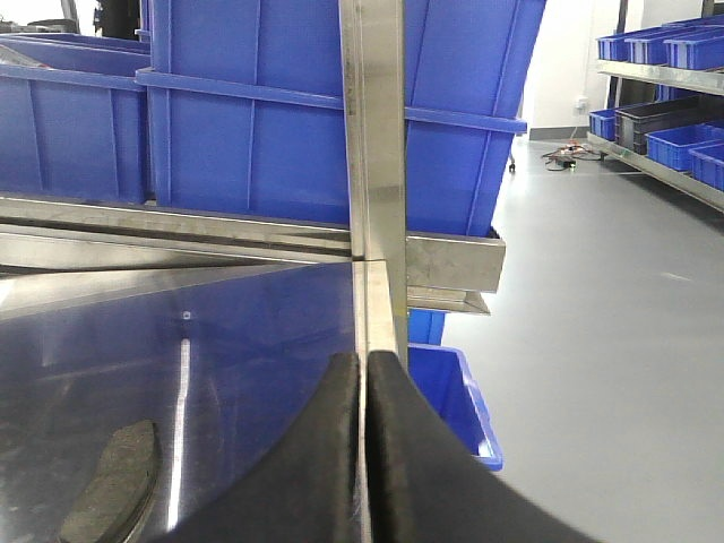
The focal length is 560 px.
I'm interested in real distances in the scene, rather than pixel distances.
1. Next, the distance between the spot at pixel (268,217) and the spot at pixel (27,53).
55.9 cm.
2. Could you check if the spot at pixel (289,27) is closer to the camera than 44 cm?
No.
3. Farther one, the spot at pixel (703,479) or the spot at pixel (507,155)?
The spot at pixel (703,479).
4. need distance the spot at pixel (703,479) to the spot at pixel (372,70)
135.3 cm.
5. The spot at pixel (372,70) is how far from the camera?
57.9 cm.
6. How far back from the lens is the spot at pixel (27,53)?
92.1 cm.
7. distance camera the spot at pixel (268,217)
70.1 cm.
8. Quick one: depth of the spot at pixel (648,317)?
210.1 cm.
